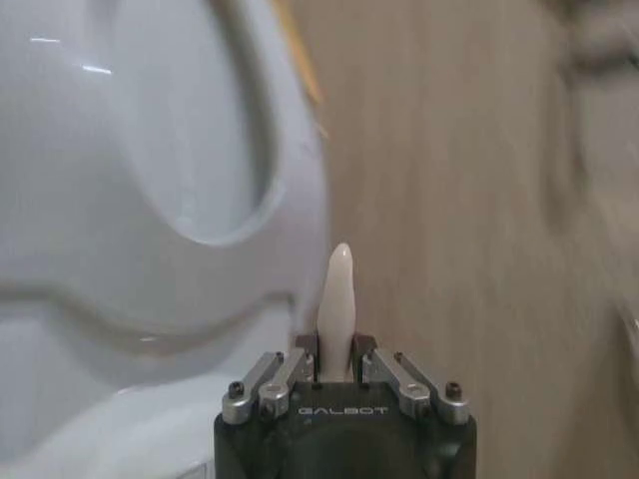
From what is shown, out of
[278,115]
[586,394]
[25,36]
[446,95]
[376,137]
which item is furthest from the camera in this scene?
[376,137]

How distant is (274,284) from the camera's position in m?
0.372

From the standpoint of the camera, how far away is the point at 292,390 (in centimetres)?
13.4

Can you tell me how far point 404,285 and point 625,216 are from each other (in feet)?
1.204

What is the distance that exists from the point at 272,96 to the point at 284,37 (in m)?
0.106

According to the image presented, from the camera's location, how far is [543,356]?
53.1 centimetres

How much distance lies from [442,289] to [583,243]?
0.233 m

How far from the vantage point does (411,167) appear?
703mm

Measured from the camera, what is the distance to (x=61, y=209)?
0.211 meters

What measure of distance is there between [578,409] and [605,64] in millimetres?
431

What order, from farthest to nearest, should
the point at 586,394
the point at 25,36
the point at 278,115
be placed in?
the point at 586,394 → the point at 278,115 → the point at 25,36

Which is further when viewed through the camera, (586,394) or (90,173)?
(586,394)

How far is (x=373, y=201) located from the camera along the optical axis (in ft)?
2.447

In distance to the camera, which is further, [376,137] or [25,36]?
[376,137]

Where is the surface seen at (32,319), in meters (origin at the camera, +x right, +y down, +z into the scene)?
(-0.193, 0.039, 0.215)

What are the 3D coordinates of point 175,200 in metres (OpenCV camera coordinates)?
(-0.153, -0.033, 0.338)

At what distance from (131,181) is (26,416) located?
0.446ft

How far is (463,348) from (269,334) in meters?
0.404

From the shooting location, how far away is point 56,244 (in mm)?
213

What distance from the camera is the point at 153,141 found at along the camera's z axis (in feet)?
1.072

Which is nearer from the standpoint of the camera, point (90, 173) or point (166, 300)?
point (90, 173)

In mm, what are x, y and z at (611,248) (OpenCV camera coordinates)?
(462, 9, 500)

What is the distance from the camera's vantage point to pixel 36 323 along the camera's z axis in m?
0.216
